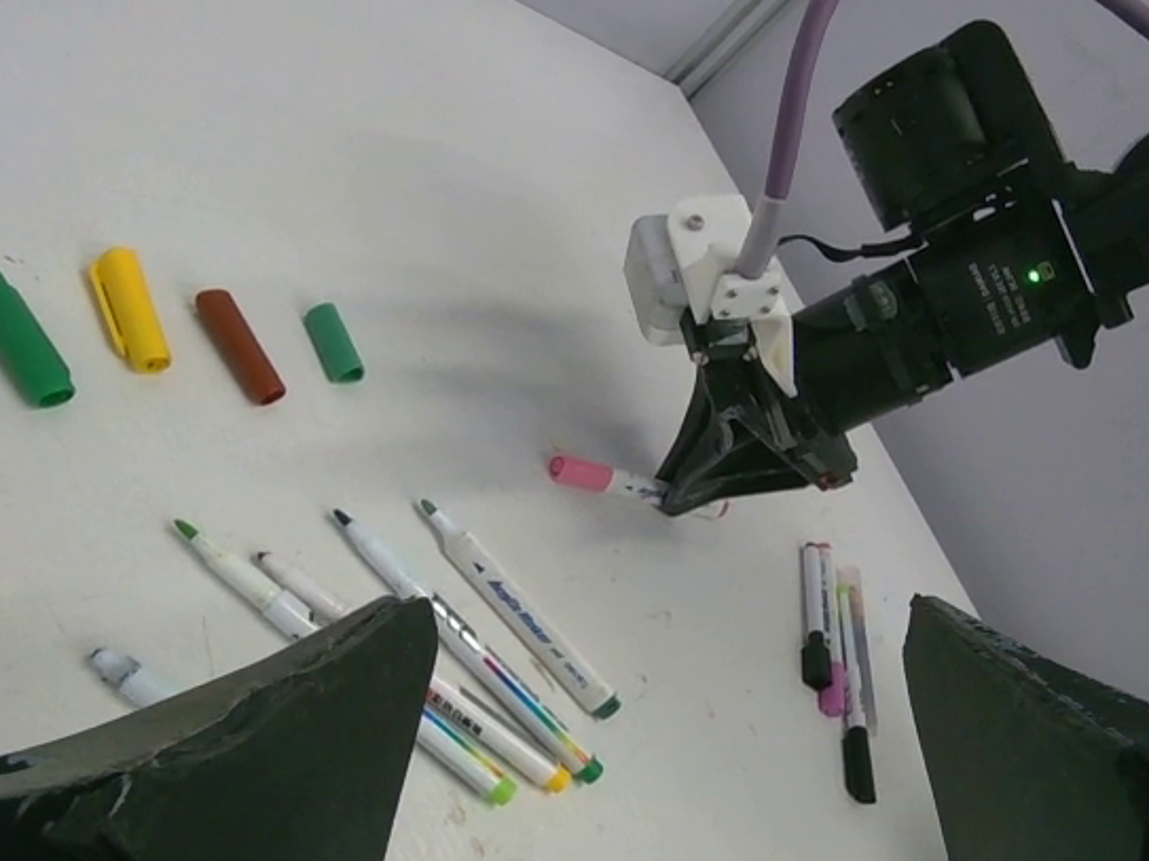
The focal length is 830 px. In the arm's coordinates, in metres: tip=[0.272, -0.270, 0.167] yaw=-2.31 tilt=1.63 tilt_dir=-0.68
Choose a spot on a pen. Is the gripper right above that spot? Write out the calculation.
Pen: pixel (458, 544)
Spot straight below the gripper: (285, 847)
Gap right in the image ≈ 0.022 m
Gap up in the image ≈ 0.119 m
Image right, in the arm's axes = (cos(yaw), sin(yaw)) = (cos(-2.31), sin(-2.31)) = (-0.674, -0.739)
Image up, in the arm's axes = (-sin(yaw), cos(yaw)) = (0.739, -0.674)
Move = gap right · image right + gap up · image up = 0.022 · (-0.674, -0.739) + 0.119 · (0.739, -0.674) = (0.073, -0.096) m
Goal = tip + move = (0.272, -0.270) + (0.073, -0.096) = (0.345, -0.366) m
Length of the move = √(0.073² + (-0.096)²) = 0.121 m
Lined up (within 0.02 m)? 0.121 ≥ 0.02, so no
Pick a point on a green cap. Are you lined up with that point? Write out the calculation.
Green cap: pixel (335, 350)
Spot straight below the gripper: (285, 847)
Gap right in the image ≈ -0.049 m, ignoring height (the point only appears right of the landing spot because of the viewpoint)
Gap up in the image ≈ 0.172 m
Image right, in the arm's axes = (cos(yaw), sin(yaw)) = (cos(-2.31), sin(-2.31)) = (-0.674, -0.739)
Image up, in the arm's axes = (-sin(yaw), cos(yaw)) = (0.739, -0.674)
Move = gap right · image right + gap up · image up = -0.049 · (-0.674, -0.739) + 0.172 · (0.739, -0.674) = (0.160, -0.080) m
Goal = tip + move = (0.272, -0.270) + (0.160, -0.080) = (0.432, -0.350) m
Length of the move = √(0.160² + (-0.080)²) = 0.179 m
Lined up (within 0.02 m)? 0.179 ≥ 0.02, so no
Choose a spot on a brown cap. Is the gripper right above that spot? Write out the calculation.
Brown cap: pixel (219, 307)
Spot straight below the gripper: (285, 847)
Gap right in the image ≈ -0.088 m
Gap up in the image ≈ 0.155 m
Image right, in the arm's axes = (cos(yaw), sin(yaw)) = (cos(-2.31), sin(-2.31)) = (-0.674, -0.739)
Image up, in the arm's axes = (-sin(yaw), cos(yaw)) = (0.739, -0.674)
Move = gap right · image right + gap up · image up = -0.088 · (-0.674, -0.739) + 0.155 · (0.739, -0.674) = (0.174, -0.039) m
Goal = tip + move = (0.272, -0.270) + (0.174, -0.039) = (0.446, -0.309) m
Length of the move = √(0.174² + (-0.039)²) = 0.178 m
Lined up (within 0.02 m)? 0.178 ≥ 0.02, so no
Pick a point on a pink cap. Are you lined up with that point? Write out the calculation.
Pink cap: pixel (570, 470)
Spot straight below the gripper: (285, 847)
Gap right in the image ≈ 0.065 m
Gap up in the image ≈ 0.192 m
Image right, in the arm's axes = (cos(yaw), sin(yaw)) = (cos(-2.31), sin(-2.31)) = (-0.674, -0.739)
Image up, in the arm's axes = (-sin(yaw), cos(yaw)) = (0.739, -0.674)
Move = gap right · image right + gap up · image up = 0.065 · (-0.674, -0.739) + 0.192 · (0.739, -0.674) = (0.098, -0.177) m
Goal = tip + move = (0.272, -0.270) + (0.098, -0.177) = (0.370, -0.447) m
Length of the move = √(0.098² + (-0.177)²) = 0.202 m
Lined up (within 0.02 m)? 0.202 ≥ 0.02, so no
